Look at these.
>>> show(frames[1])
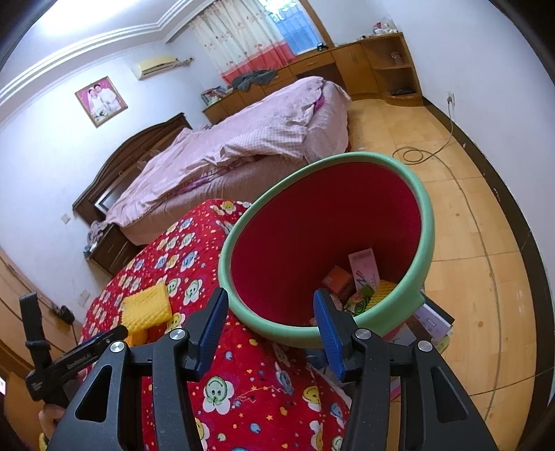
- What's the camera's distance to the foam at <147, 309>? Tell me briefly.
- 0.248 m.
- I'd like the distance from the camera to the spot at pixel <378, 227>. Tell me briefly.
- 0.309 m or so.
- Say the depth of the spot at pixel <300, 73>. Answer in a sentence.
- It's about 2.256 m away.
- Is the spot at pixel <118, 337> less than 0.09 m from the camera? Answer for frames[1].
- no
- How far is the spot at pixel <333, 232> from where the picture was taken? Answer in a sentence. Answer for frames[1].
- The spot at pixel <333, 232> sits about 0.363 m away.
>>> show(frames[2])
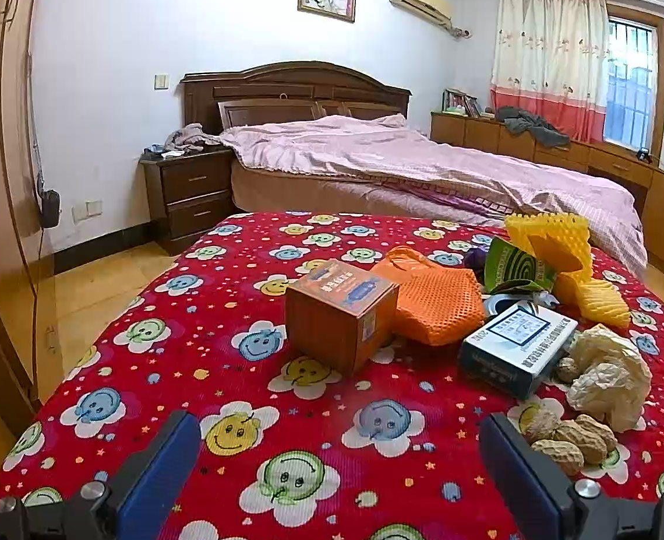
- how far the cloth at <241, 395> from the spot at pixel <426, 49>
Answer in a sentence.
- I'd say 3.874 m.
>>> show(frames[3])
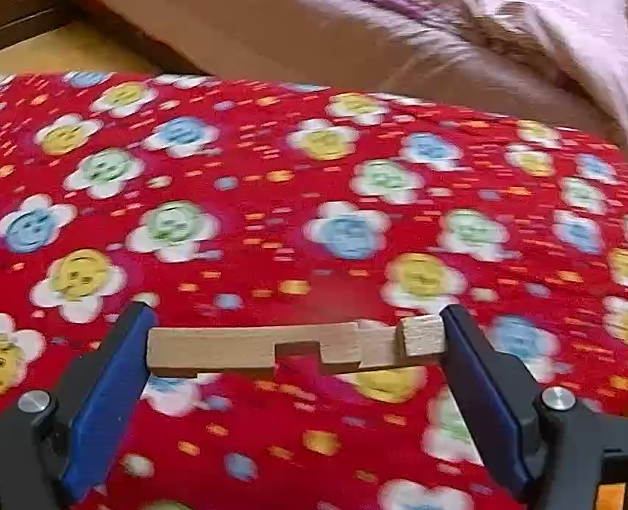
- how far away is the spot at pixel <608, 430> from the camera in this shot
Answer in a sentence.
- It's roughly 0.070 m from the lens.
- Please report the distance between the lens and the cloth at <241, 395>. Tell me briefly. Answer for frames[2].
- Around 0.181 m.
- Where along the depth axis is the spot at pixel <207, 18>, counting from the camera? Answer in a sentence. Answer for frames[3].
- It's 0.999 m away.
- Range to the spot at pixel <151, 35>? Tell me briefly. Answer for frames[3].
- 1.174 m from the camera.
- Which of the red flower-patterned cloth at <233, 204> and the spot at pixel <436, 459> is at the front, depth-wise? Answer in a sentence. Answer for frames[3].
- The spot at pixel <436, 459> is closer.
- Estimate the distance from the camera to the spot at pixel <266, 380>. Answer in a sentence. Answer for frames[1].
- It's 0.153 m away.
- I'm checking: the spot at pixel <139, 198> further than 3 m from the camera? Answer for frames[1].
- no
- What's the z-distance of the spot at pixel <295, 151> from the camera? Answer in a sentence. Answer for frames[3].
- It's 0.265 m away.
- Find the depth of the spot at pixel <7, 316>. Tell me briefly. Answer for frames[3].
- Close to 0.162 m.
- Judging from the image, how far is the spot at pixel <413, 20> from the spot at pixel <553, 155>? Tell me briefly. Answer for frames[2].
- Roughly 1.833 m.
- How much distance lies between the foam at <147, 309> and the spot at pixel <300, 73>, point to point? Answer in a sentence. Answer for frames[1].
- My estimate is 3.113 m.
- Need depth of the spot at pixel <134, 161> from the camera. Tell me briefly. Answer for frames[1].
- Maybe 2.089 m.
